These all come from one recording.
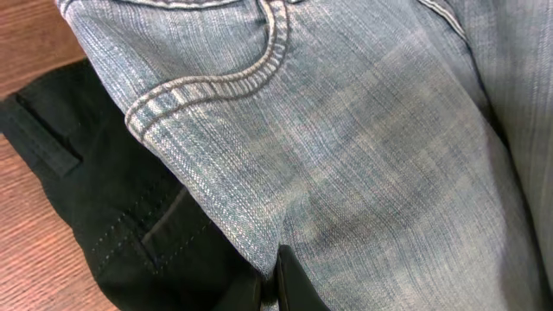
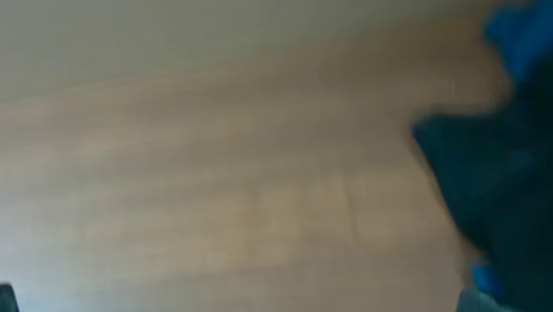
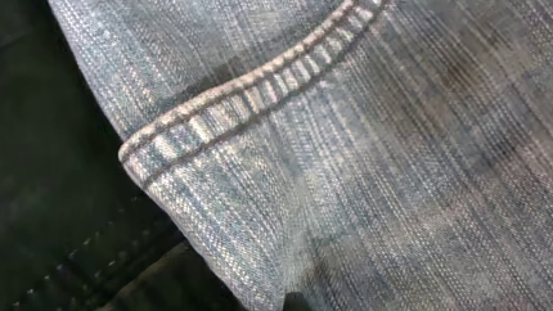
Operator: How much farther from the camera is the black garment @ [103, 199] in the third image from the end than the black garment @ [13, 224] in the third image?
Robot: 35 mm.
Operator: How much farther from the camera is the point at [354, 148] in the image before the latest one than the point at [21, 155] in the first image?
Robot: 407 mm.
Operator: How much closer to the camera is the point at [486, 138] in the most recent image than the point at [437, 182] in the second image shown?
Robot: 388 mm.
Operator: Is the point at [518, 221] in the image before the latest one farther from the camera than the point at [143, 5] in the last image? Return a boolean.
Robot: True
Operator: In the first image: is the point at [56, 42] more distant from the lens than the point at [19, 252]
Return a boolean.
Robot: True
